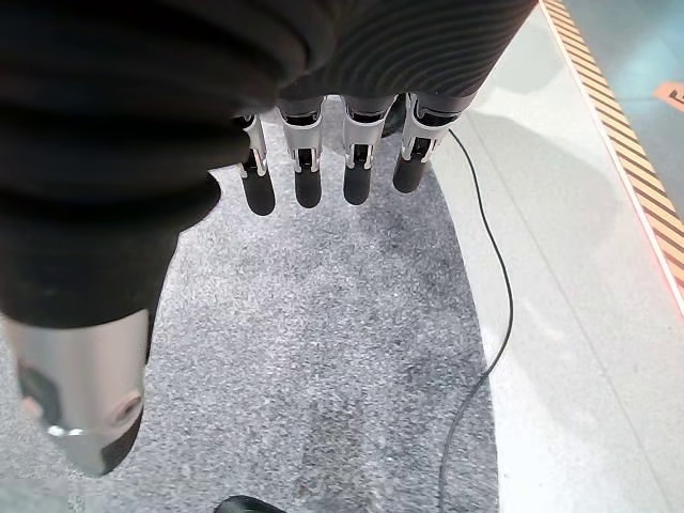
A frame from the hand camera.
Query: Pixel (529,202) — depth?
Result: 30.2 in
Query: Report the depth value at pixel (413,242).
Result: 27.0 in
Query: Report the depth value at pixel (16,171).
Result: 1.3 in
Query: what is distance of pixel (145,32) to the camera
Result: 1.5 in
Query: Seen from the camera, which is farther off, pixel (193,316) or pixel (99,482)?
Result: pixel (193,316)
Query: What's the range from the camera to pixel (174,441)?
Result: 19.2 in
